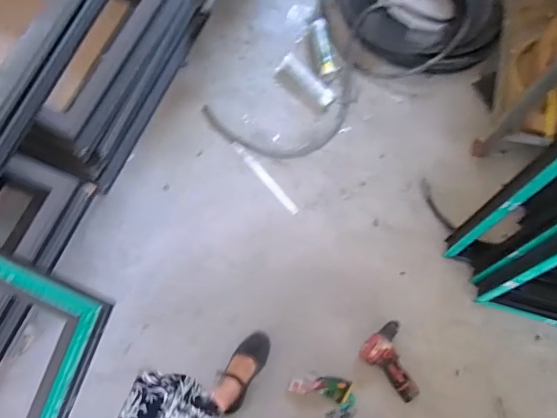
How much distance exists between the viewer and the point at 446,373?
138.3cm

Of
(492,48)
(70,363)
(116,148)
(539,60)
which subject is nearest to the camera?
(70,363)

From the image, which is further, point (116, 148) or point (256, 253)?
point (256, 253)

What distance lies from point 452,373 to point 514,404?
196 millimetres

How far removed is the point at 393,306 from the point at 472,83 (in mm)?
874

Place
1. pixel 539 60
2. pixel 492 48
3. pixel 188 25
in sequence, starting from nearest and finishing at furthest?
1. pixel 188 25
2. pixel 539 60
3. pixel 492 48

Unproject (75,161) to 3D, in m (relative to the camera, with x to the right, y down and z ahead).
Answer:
(-0.497, -0.111, 1.071)

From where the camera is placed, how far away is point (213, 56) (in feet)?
5.323

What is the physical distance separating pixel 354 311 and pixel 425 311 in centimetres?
21.6

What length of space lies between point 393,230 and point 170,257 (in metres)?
0.734

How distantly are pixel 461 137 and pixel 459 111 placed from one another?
0.343ft

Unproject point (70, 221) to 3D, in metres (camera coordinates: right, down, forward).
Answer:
(-0.482, 0.032, 0.998)

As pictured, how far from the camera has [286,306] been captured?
1.407 meters

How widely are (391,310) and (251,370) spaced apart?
0.500 m

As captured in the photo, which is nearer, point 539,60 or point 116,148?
point 116,148

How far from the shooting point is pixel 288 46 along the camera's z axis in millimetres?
1710

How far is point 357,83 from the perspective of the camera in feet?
5.510

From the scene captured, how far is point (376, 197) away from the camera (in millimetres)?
1537

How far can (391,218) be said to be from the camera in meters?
1.519

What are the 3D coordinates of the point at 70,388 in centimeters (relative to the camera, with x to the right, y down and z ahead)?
(-37.8, 32.8, 75.5)

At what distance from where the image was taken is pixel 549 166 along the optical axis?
1.022 metres

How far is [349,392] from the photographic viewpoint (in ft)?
4.300

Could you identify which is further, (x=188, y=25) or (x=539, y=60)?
(x=539, y=60)
